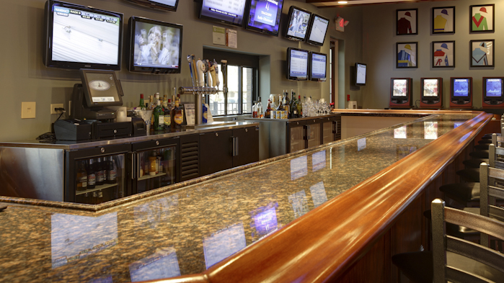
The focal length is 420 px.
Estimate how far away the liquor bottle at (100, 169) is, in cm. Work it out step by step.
Opposite edges: (100, 157), (99, 185)
True size ≈ 18.3 cm
Apparent size = sqrt((100 - 99)^2 + (185 - 157)^2) = 28 px
Distance = focal length * true size / apparent size = 420 * 18.3 / 28 = 274.5 cm
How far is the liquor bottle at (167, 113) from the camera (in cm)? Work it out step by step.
Opposite edges: (165, 96), (167, 129)
True size ≈ 28.8 cm
Apparent size = sqrt((167 - 165)^2 + (129 - 96)^2) = 33 px
Distance = focal length * true size / apparent size = 420 * 28.8 / 33 = 366.5 cm
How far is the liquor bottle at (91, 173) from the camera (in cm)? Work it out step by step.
Opposite edges: (91, 158), (91, 188)
True size ≈ 19.3 cm
Apparent size = 188 - 158 = 30 px
Distance = focal length * true size / apparent size = 420 * 19.3 / 30 = 270.2 cm
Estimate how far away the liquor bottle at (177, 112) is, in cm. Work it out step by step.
Opposite edges: (177, 99), (177, 129)
True size ≈ 27.1 cm
Apparent size = 129 - 99 = 30 px
Distance = focal length * true size / apparent size = 420 * 27.1 / 30 = 379.4 cm
